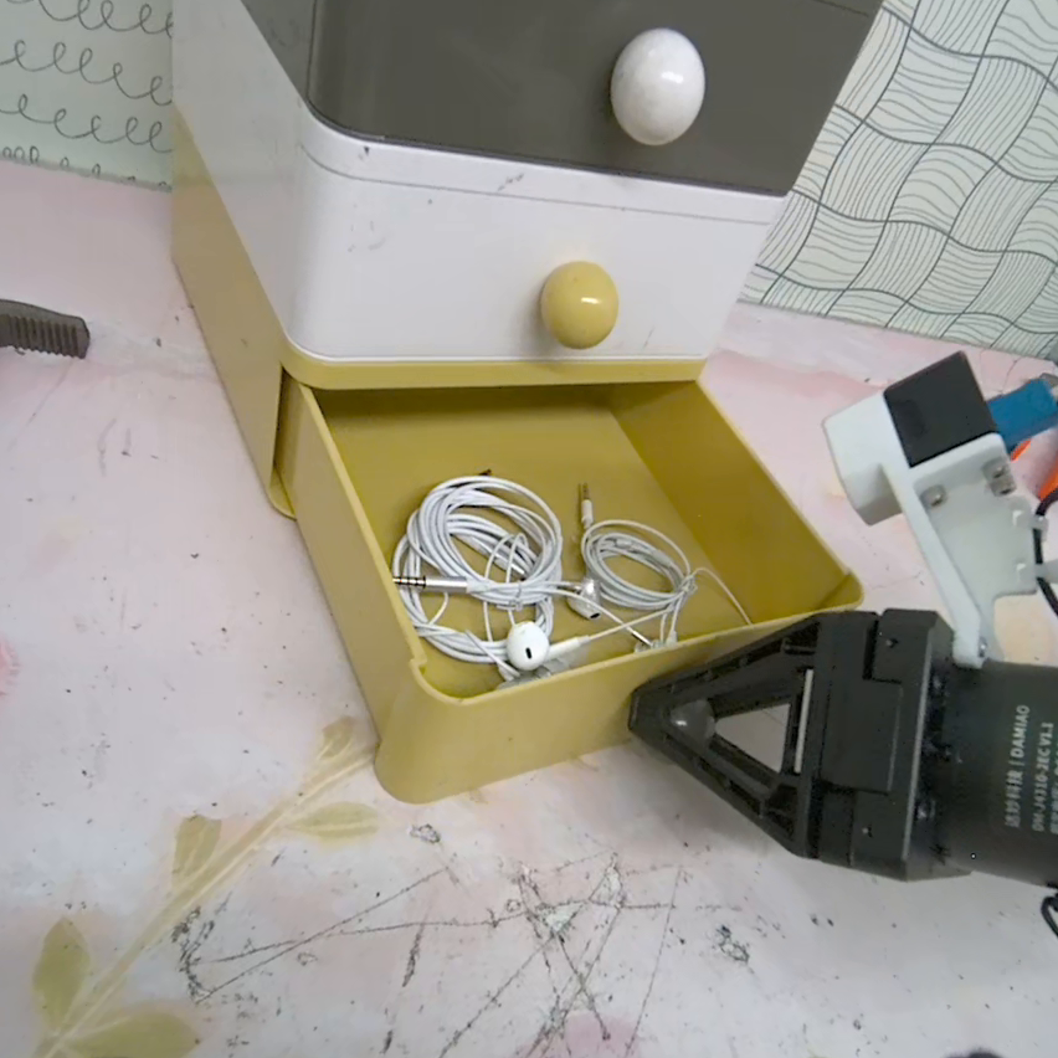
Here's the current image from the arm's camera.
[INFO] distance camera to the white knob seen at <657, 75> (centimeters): 24.4
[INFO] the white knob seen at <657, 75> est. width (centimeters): 2.7
